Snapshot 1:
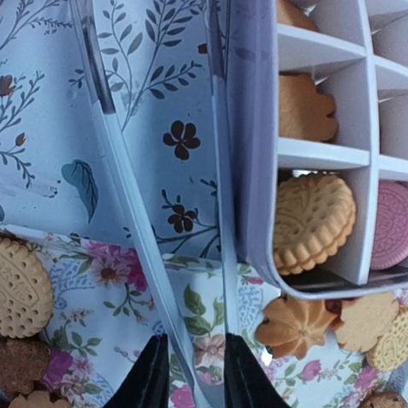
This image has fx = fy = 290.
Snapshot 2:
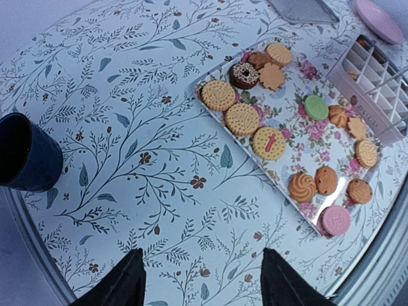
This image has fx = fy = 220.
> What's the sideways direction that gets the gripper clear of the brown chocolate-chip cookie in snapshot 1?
Right
